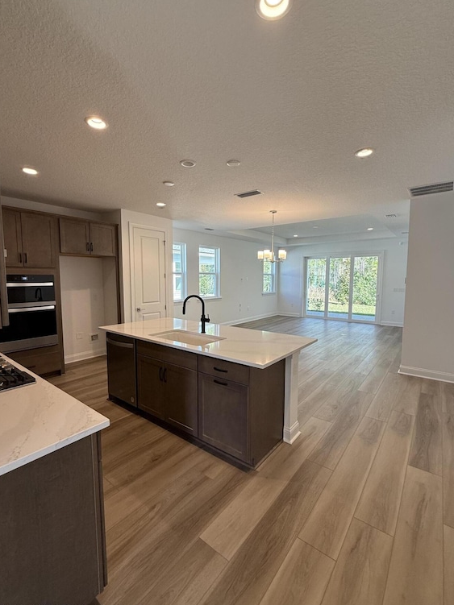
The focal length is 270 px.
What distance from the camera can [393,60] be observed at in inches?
55.6

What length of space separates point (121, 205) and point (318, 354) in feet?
14.0

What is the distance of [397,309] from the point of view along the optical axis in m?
7.88

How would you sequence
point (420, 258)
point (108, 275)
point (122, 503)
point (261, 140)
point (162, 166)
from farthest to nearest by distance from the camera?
point (108, 275), point (420, 258), point (162, 166), point (261, 140), point (122, 503)

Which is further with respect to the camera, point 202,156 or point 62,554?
point 202,156

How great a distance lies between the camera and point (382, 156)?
254 cm

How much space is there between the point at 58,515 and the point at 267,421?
152 cm

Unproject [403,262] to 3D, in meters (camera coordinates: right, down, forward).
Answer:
(4.90, -1.12, 7.69)

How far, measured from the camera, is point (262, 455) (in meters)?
2.15

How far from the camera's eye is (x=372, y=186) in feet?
11.0

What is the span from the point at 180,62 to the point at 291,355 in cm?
205

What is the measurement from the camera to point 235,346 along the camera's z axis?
2287mm

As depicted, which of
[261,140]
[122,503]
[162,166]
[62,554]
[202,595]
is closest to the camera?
[62,554]

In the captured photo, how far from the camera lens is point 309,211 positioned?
4666 mm

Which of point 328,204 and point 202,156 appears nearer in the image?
point 202,156

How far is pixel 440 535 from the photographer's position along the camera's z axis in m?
1.57

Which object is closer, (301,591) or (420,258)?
(301,591)

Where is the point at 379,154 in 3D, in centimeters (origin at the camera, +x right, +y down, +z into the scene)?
(137, -134, 250)

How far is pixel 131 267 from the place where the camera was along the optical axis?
4.66 meters

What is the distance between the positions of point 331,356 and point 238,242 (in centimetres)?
430

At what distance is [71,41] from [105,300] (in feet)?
13.3

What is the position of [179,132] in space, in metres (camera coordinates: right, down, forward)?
(-0.37, -1.31, 2.10)

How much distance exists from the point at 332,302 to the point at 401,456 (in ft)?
23.4
